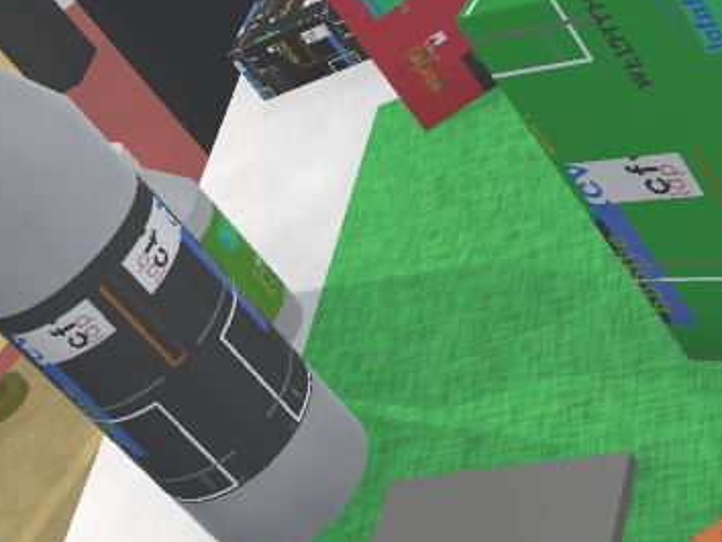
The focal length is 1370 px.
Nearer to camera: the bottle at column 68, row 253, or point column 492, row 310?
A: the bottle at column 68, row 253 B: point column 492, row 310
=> A
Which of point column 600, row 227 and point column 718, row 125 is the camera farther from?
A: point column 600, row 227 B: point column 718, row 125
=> A
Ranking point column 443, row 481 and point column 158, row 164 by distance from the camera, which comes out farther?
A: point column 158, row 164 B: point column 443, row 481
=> A
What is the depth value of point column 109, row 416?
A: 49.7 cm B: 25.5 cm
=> A
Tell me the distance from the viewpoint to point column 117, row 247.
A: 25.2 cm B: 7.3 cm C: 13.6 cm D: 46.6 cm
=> D
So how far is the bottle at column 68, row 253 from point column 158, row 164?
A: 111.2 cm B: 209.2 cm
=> B
